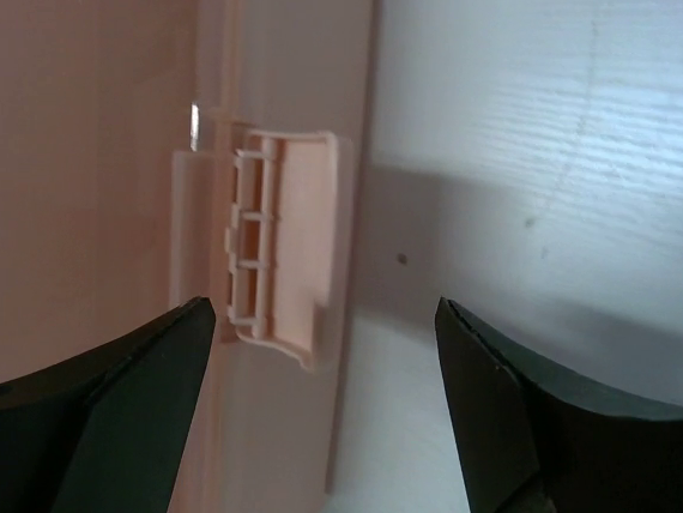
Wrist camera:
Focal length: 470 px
The latch at pixel (278, 243) appears at a camera distance of 7.5 in.
The spot at (429, 131) appears at a camera distance of 9.5 in.
The spot at (274, 143) appears at a camera distance of 7.2 in.
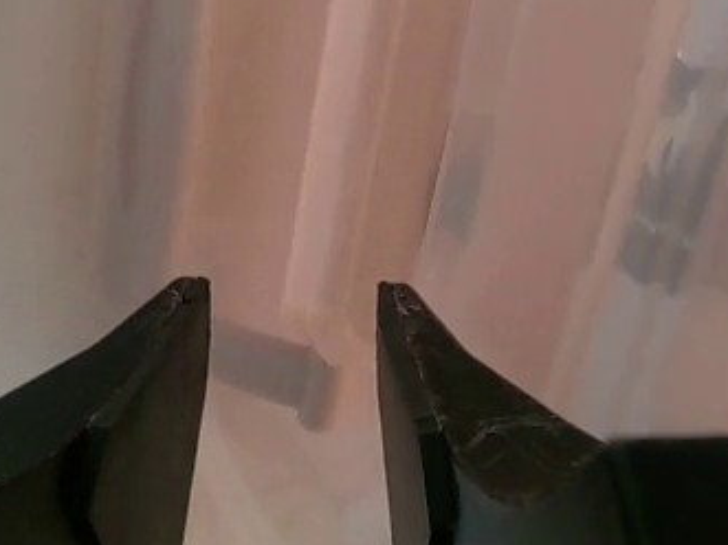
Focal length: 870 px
The spot at (460, 427) appears at a camera distance of 3.4 in.
The spot at (7, 335) appears at a camera distance of 11.1 in.
The spot at (405, 372) appears at a camera distance of 4.1 in.
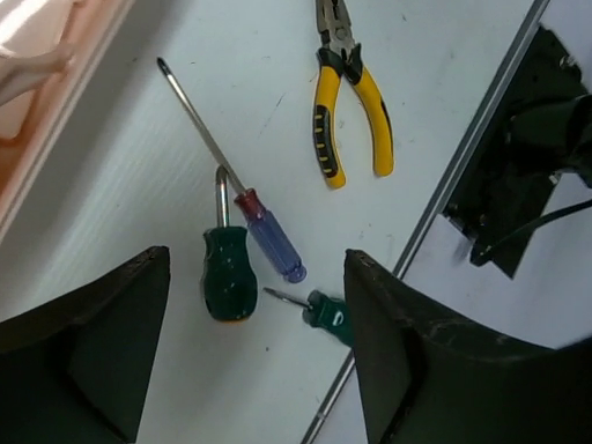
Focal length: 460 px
The screwdrivers at pixel (228, 273) appears at a camera distance of 11.0 in.
The spot at (311, 189) appears at a camera distance of 12.9 in.
The spot at (216, 142) appears at a camera distance of 11.4 in.
